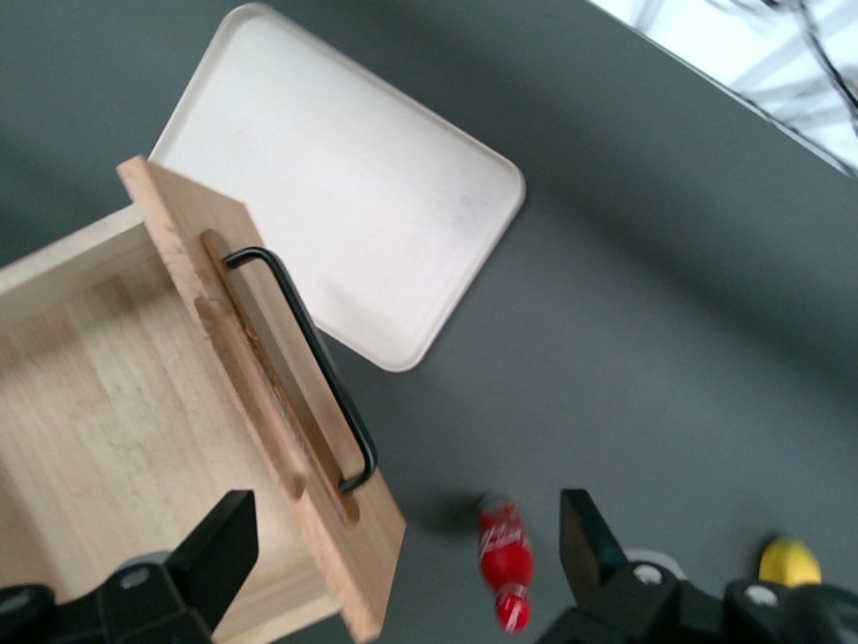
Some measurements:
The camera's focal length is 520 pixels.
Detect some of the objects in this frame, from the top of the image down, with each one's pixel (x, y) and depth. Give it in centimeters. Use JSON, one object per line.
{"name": "white plastic tray", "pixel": [381, 212], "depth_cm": 58.0}
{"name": "wooden drawer", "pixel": [145, 380], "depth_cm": 39.2}
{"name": "red soda bottle", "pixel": [506, 552], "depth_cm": 48.1}
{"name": "yellow object", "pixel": [788, 562], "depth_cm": 55.6}

